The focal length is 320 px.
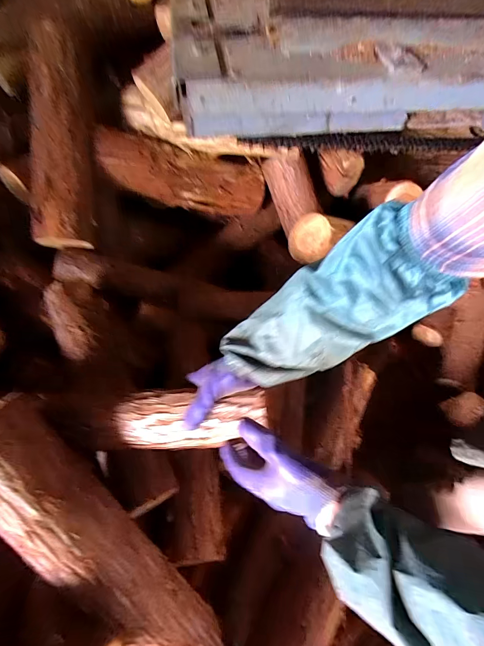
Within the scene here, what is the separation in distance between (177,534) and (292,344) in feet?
1.348

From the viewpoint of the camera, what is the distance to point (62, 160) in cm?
74.7

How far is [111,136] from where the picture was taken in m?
0.806

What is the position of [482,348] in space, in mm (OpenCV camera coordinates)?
(799, 85, 1047)

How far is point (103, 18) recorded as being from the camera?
893 mm

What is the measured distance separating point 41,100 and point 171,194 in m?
0.356

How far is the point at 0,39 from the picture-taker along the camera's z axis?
2.440 feet

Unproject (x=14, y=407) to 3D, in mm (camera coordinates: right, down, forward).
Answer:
(-285, 106, 396)

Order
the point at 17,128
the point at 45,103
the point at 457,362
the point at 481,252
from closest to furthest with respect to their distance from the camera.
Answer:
the point at 481,252, the point at 45,103, the point at 17,128, the point at 457,362

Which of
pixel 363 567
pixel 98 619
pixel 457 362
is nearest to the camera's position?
pixel 363 567

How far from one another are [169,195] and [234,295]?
1.210 ft

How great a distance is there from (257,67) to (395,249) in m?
0.342

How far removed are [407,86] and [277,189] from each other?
611mm

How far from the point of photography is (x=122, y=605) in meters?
0.406

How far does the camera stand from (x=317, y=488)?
32.0 centimetres

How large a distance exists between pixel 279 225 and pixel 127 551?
98.0 cm

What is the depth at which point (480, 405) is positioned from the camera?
0.847 metres

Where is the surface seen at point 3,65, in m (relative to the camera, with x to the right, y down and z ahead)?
(-0.587, -0.632, 0.774)

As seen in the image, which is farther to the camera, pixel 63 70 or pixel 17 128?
pixel 17 128

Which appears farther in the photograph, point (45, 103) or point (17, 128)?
point (17, 128)

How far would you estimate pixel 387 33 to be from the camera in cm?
43.7

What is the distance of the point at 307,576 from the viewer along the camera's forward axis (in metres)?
0.632

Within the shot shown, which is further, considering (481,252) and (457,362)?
(457,362)
